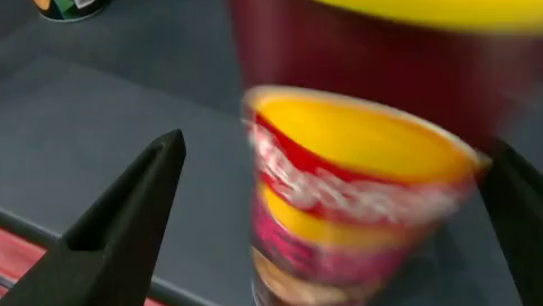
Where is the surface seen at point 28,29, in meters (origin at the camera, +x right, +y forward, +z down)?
(-0.236, 0.381, -0.120)

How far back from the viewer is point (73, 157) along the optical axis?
28.0cm

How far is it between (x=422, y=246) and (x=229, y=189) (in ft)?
0.440

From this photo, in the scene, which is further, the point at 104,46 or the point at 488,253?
the point at 104,46

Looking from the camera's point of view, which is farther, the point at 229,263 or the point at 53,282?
the point at 229,263

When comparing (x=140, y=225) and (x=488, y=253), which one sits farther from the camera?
(x=488, y=253)

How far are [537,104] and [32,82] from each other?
44.2 cm

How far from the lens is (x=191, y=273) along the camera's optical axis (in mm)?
222

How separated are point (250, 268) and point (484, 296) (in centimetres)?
14.1

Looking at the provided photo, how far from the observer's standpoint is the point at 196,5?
408mm

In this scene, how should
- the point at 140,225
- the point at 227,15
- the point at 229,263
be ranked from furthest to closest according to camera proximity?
the point at 227,15 > the point at 229,263 > the point at 140,225

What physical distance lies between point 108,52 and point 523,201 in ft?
1.180

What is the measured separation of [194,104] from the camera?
12.34 inches

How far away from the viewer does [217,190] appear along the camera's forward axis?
261 millimetres

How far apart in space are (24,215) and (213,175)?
0.122 meters

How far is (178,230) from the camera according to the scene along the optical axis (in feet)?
0.790

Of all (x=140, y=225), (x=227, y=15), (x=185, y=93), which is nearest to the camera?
(x=140, y=225)

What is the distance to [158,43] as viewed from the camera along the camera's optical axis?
36.5 centimetres

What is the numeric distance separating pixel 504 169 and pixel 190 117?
0.804 ft

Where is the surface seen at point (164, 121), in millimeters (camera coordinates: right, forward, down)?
(-84, 301, -25)

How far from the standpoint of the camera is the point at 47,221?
247mm

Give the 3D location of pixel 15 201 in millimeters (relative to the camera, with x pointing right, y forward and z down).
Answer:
(-168, 256, 32)

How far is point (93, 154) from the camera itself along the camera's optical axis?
0.282m
